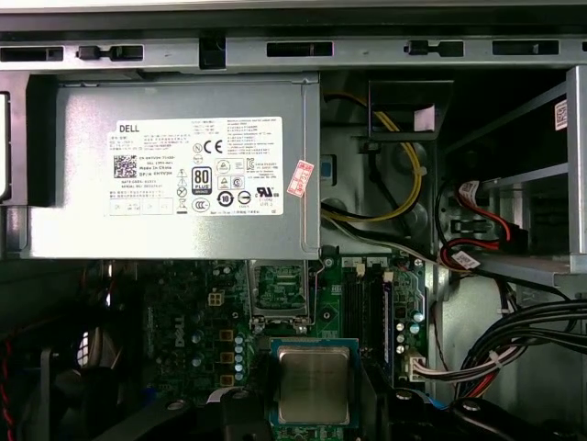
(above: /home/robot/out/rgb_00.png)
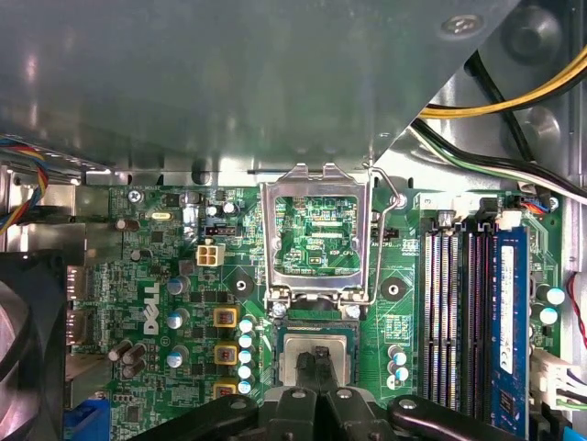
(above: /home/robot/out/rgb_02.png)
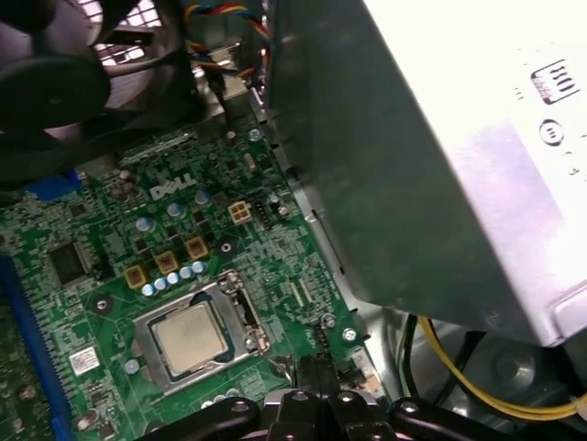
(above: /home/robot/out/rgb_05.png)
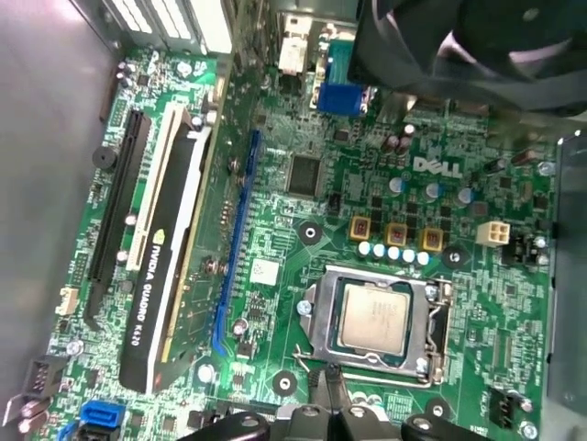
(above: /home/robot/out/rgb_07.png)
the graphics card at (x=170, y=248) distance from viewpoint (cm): 11.6
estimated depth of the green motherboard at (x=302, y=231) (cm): 18.8
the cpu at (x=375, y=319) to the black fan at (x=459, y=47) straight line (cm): 12.4
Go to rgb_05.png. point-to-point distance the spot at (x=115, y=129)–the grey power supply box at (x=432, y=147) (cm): 13.8
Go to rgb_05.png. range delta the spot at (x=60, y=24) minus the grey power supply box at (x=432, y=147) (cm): 2.7
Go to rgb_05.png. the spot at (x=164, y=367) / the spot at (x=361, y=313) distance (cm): 11.8
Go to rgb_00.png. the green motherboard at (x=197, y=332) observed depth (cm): 29.9
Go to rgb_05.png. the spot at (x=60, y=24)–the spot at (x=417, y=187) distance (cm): 11.8
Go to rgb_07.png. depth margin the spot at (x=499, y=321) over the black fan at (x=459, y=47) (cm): 4.1
